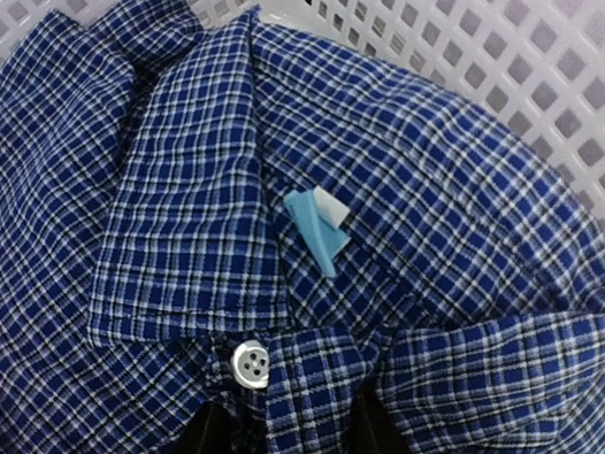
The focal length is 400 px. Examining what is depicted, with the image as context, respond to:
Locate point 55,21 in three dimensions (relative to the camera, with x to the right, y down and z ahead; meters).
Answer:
(-0.093, -0.079, 0.116)

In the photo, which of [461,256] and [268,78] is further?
[268,78]

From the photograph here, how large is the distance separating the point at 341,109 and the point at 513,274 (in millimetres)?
69

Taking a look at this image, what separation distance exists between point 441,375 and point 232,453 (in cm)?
5.4

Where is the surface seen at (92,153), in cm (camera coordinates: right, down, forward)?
(-6.7, -2.4, 11.4)

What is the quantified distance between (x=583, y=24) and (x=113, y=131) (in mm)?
140

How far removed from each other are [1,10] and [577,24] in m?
0.18

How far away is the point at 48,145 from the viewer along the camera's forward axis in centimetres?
11.6

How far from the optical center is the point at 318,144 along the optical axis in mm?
113

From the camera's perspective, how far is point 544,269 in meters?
0.10

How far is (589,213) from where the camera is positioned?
99 millimetres

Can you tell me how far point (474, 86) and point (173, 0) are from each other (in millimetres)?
118

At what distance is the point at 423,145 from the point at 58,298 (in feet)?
0.38

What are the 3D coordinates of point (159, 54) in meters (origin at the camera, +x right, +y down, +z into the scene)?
(-0.054, -0.066, 0.134)

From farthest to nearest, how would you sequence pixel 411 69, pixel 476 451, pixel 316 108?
pixel 411 69 > pixel 316 108 > pixel 476 451

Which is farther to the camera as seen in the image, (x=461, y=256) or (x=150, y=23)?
(x=150, y=23)

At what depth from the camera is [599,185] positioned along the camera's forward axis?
9.3cm

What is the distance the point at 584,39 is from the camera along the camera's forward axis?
0.07m

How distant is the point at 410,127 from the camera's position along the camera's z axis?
108 millimetres

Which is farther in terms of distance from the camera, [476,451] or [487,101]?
[487,101]

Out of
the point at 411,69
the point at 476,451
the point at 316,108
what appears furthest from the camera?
the point at 411,69

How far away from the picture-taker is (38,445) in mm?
81

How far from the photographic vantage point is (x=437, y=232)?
0.10m
